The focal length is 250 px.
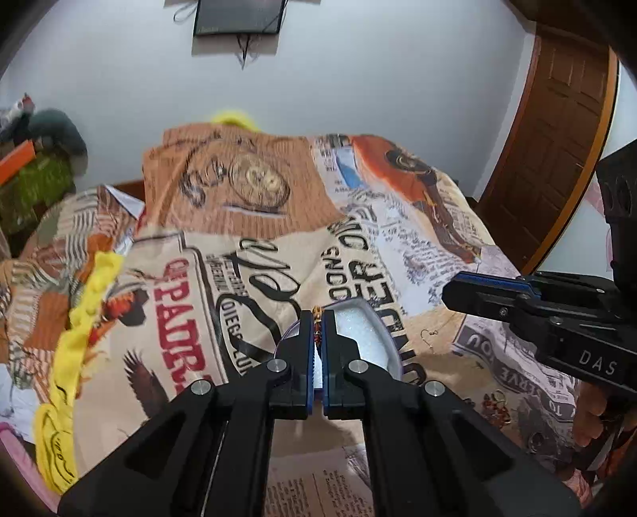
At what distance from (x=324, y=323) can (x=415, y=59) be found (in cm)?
158.0

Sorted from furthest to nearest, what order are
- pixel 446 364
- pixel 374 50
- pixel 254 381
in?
pixel 374 50 > pixel 446 364 > pixel 254 381

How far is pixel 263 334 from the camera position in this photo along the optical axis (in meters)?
0.199

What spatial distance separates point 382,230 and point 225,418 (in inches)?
12.94

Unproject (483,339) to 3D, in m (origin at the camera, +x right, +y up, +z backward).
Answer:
(0.164, -0.083, -0.193)

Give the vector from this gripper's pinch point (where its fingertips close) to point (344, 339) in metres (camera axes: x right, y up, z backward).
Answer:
(0.011, 0.000, 0.032)

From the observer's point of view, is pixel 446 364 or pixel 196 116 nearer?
pixel 446 364

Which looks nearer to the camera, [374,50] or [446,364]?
[446,364]

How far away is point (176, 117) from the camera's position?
0.935 m

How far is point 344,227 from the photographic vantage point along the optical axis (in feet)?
1.099

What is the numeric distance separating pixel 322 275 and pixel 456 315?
5.97 inches

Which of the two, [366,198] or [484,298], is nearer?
[484,298]

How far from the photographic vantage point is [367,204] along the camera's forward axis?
39.6 centimetres

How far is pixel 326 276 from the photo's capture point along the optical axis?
0.849ft

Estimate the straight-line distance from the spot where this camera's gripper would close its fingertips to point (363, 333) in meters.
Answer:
0.083

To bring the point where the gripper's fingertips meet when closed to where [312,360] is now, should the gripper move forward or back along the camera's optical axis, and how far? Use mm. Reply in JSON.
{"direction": "back", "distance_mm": 46}

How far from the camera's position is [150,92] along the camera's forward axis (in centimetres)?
78.3

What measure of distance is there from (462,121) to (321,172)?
1.510 metres

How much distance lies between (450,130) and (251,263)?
1775mm

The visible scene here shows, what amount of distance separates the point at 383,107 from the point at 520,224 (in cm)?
138.8

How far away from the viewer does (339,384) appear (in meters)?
0.073

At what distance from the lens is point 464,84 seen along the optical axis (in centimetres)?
114.7

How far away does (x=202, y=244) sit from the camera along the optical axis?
346 mm

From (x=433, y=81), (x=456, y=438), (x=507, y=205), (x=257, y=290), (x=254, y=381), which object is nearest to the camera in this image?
(x=456, y=438)

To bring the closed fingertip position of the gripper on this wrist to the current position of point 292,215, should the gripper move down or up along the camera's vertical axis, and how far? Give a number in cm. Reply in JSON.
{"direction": "up", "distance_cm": 11.1}

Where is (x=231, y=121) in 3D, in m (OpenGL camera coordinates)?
(-0.451, 0.691, -1.060)

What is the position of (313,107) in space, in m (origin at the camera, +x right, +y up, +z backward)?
(-0.033, 0.794, -1.131)
